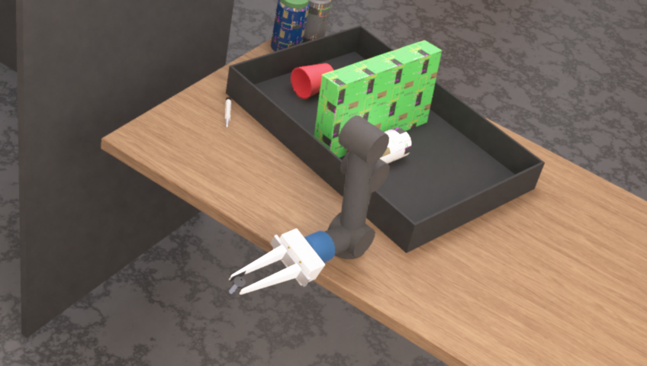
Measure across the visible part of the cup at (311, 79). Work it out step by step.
Actual size ≈ 6.6 cm
Opposite edges: (310, 65), (314, 94)
Size in pixels = √((314 - 310)² + (94 - 65)²) = 29 px
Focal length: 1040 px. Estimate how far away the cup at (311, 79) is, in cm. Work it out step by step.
Depth = focal length × actual size / size in pixels = 1040 × 6.6 / 29 = 236.7 cm
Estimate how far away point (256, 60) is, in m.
2.35
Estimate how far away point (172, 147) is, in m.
2.17
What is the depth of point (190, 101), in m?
2.30
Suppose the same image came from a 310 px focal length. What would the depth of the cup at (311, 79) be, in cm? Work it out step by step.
Depth = focal length × actual size / size in pixels = 310 × 6.6 / 29 = 70.6 cm
